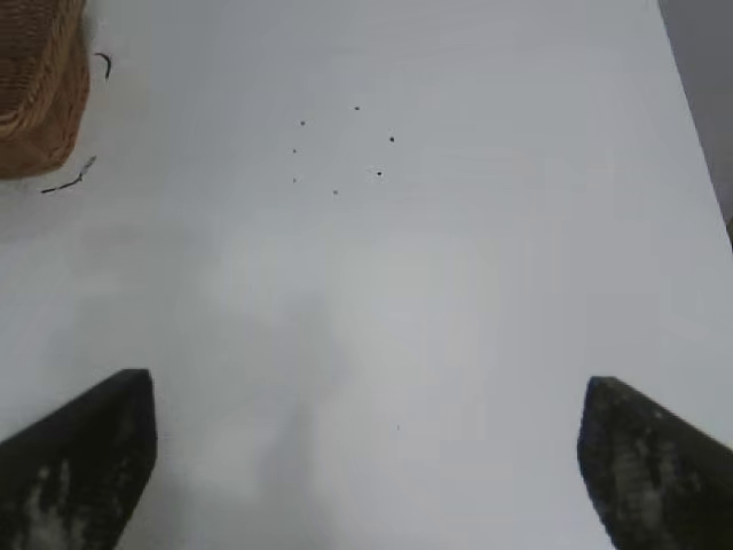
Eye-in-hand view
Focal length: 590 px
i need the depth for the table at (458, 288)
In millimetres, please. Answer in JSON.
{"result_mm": 376}
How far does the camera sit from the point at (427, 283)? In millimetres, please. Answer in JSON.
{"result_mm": 378}
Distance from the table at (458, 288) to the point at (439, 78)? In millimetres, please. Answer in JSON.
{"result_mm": 190}
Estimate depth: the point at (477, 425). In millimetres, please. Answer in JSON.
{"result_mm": 329}
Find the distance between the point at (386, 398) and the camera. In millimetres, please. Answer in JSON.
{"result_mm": 338}
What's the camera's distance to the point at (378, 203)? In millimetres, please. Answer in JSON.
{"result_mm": 411}
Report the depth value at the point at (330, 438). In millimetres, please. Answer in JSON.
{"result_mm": 326}
